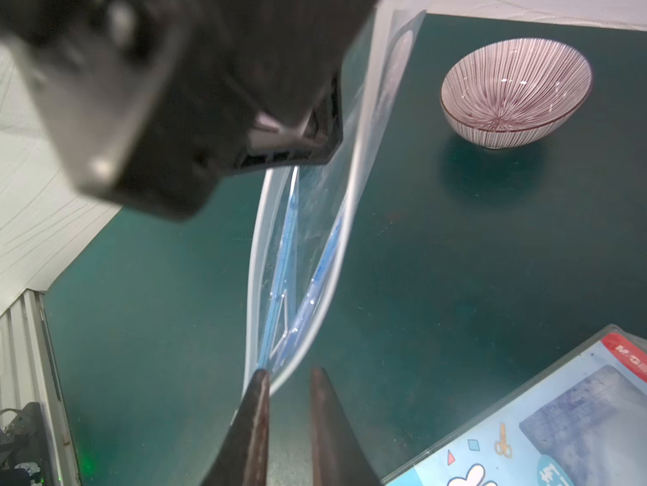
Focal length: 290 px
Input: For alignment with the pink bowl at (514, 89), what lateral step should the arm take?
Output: 24.2 cm to the right
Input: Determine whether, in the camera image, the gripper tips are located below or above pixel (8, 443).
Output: above
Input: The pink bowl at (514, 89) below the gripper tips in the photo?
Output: no
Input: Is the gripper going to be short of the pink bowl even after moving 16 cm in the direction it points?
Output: yes
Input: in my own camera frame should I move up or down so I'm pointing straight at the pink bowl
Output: up
